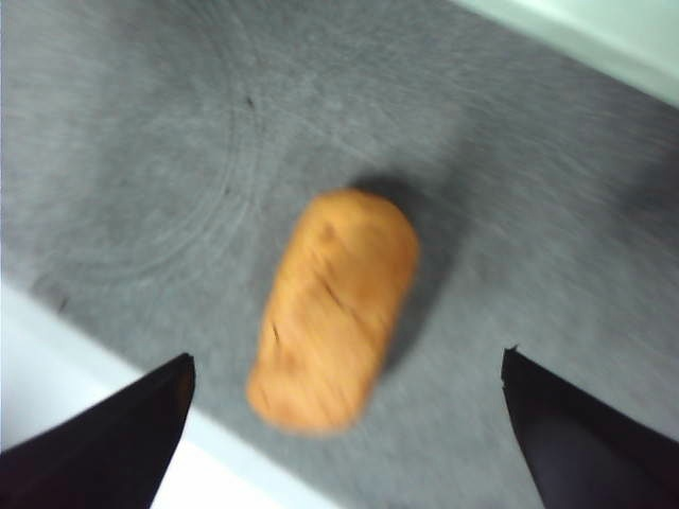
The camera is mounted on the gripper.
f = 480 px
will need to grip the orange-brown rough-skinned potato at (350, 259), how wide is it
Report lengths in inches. 1.8 inches
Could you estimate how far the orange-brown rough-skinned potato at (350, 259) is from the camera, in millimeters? Its depth is about 162 millimeters.
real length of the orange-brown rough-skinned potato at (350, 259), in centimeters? Estimated 9.0 centimeters.
